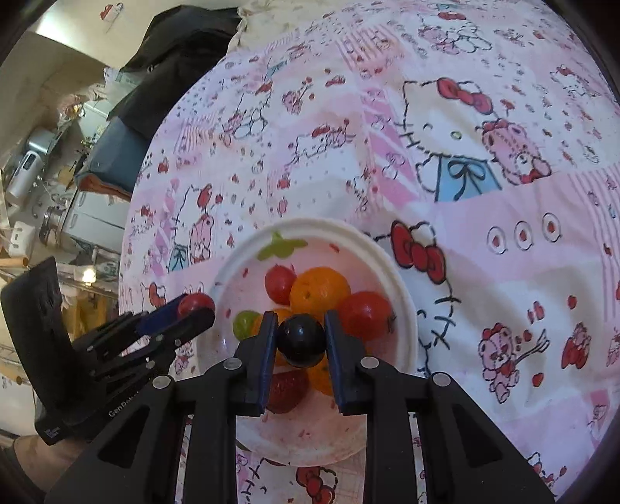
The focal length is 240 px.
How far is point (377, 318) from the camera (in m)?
0.13
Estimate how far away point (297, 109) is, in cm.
25.8
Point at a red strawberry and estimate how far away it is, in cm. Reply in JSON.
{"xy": [289, 387], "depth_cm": 15.7}
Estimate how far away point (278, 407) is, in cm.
15.4
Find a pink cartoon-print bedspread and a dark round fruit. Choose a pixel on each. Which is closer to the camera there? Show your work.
Pink cartoon-print bedspread: pixel (457, 130), depth ≈ 13.5 cm
Dark round fruit: pixel (300, 336), depth ≈ 10.2 cm
Depths: 10.2 < 13.5
Answer: dark round fruit
